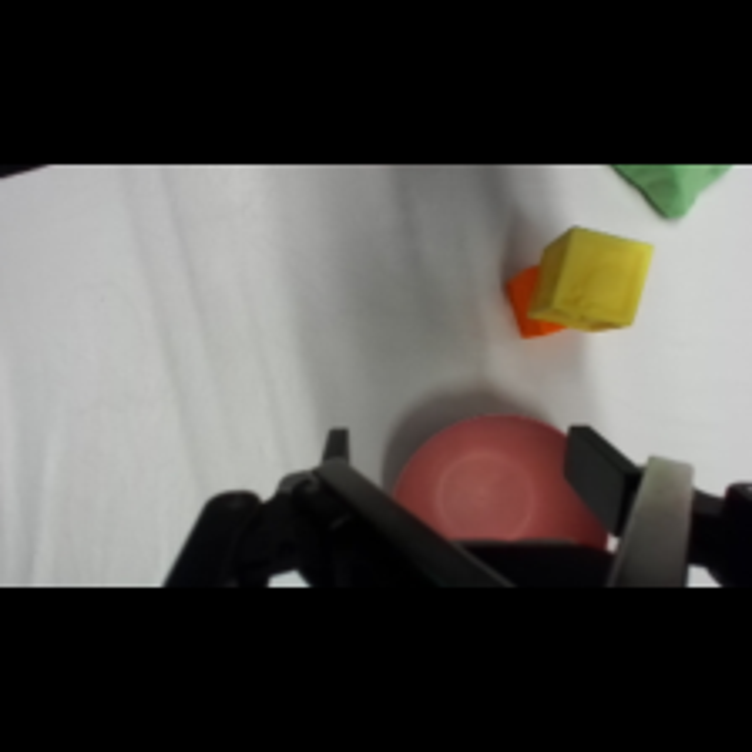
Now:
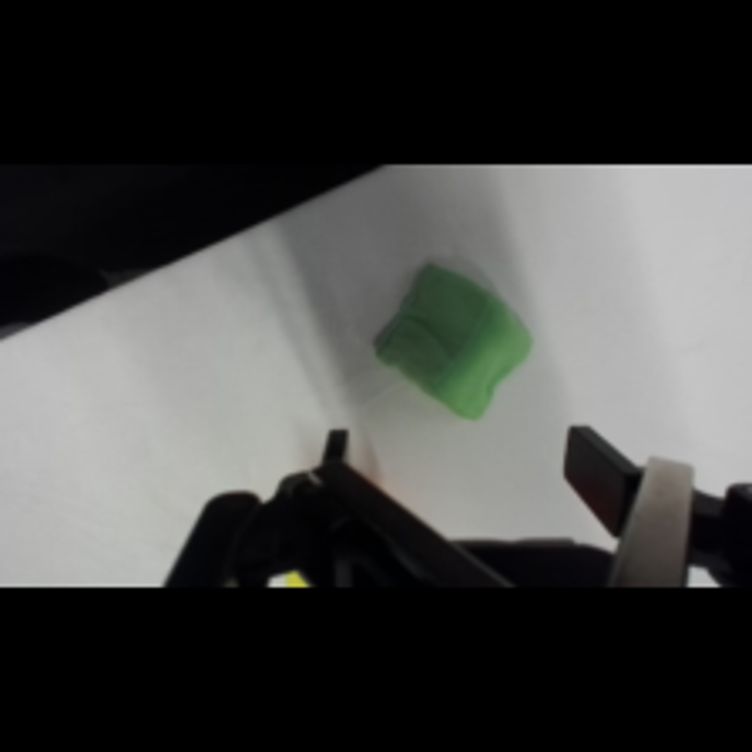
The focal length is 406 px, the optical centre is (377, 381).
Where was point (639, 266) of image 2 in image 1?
out of view
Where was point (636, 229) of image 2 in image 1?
out of view
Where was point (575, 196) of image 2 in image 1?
out of view
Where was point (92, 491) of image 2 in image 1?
[323, 244]
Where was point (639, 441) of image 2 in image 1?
out of view
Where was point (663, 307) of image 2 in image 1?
out of view
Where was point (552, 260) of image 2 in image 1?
out of view
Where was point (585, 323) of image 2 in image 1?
out of view
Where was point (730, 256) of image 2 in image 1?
out of view
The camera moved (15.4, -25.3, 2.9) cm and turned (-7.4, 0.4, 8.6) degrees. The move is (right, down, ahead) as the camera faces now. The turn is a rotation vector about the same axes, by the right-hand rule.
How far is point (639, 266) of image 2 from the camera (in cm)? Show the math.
Same point in image 1: out of view, so can't triangulate
Depth ~ 29.7 cm
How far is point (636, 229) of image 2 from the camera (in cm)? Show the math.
Same point in image 1: out of view, so can't triangulate
Depth ~ 29.2 cm
